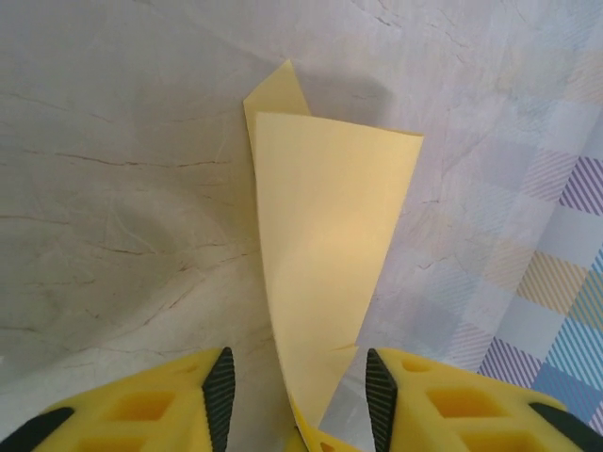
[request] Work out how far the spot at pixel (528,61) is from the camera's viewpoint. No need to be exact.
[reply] About 253mm.
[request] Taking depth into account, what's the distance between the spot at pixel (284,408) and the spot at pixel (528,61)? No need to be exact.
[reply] About 274mm.
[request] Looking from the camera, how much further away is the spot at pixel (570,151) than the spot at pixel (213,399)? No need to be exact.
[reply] About 427mm.
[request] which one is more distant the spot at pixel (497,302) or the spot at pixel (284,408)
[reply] The spot at pixel (497,302).
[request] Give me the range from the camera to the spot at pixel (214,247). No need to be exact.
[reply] About 115mm.
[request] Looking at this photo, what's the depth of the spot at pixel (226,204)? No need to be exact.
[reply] About 113mm.
